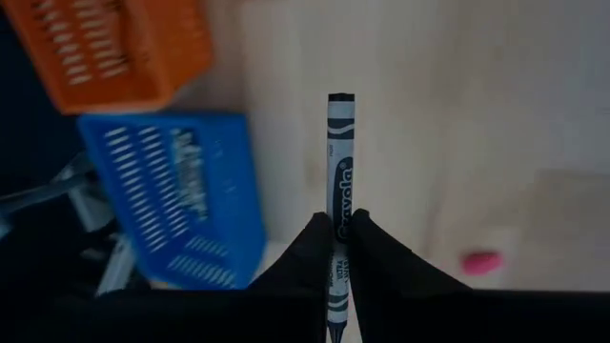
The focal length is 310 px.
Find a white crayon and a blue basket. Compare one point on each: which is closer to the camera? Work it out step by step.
White crayon: at (340, 163), depth ≈ 9.6 cm
Blue basket: at (172, 191), depth ≈ 28.7 cm
Compare the depths: 9.6 < 28.7
Closer: white crayon
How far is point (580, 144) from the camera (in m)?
0.15
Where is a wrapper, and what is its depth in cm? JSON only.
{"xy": [340, 227], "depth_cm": 9.9}
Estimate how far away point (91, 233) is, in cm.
54.3
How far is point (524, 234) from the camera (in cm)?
18.3
